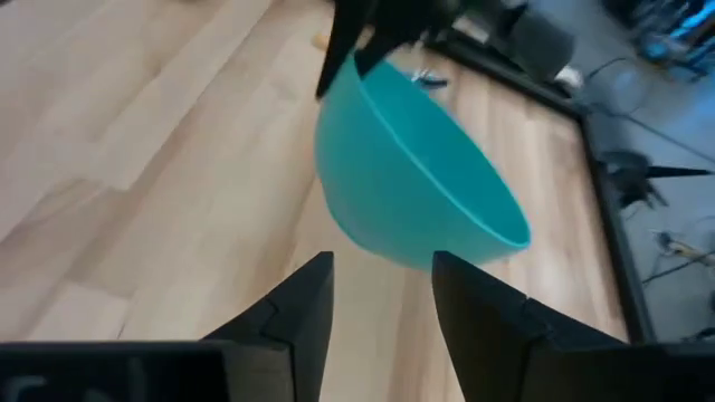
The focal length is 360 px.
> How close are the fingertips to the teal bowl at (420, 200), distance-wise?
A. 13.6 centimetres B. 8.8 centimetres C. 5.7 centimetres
C
